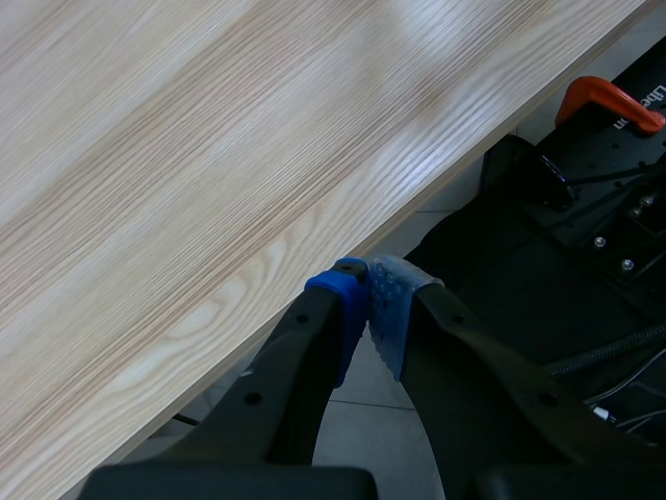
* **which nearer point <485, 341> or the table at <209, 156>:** Point <485, 341>.
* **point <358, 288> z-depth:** 11.3 cm.
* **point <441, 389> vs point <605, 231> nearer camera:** Point <441, 389>.
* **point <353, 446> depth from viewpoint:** 90.5 cm.
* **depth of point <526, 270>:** 40.3 cm.
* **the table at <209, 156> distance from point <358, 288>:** 19.1 cm.
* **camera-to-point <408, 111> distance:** 23.1 cm.
